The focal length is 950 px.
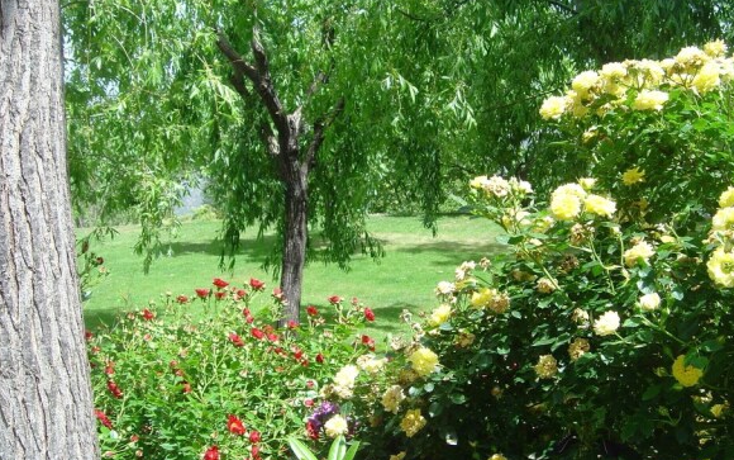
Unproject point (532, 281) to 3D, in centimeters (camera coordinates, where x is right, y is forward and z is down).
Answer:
(51, 289, 16)

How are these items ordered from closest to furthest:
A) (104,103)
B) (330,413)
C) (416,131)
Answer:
1. (330,413)
2. (104,103)
3. (416,131)

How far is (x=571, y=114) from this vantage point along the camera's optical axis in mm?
3122

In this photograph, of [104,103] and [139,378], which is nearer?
[139,378]

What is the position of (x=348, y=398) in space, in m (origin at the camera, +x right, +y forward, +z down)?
(-0.06, 3.09, 0.55)

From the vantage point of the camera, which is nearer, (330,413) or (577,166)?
(330,413)

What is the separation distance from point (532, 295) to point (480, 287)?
0.17 meters

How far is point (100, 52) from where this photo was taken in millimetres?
6532

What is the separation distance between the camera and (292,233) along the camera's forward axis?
9742 mm

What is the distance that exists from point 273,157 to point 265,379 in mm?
5972

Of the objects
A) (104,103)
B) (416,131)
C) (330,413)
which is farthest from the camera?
(416,131)

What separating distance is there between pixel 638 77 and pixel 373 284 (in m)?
12.7

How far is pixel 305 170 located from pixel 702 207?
278 inches

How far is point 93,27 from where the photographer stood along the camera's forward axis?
650 cm

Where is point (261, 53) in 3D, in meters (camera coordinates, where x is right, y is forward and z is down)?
(-1.01, 9.00, -1.67)

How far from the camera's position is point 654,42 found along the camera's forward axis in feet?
23.0

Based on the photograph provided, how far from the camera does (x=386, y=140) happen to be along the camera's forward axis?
28.5ft

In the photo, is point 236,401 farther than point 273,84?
No

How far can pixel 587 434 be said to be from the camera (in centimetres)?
266

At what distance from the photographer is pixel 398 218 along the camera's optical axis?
86.0 feet

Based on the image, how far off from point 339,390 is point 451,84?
511 centimetres

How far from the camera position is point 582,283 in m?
2.75

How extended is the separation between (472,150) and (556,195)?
7.15 metres
